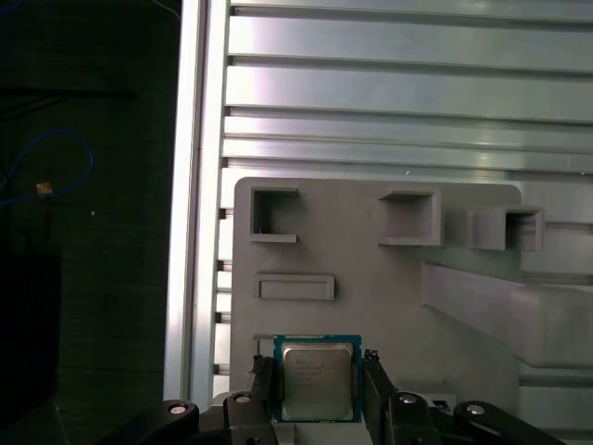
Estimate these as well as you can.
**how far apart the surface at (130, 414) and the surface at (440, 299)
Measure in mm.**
1201mm.

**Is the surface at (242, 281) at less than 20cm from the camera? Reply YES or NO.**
NO.

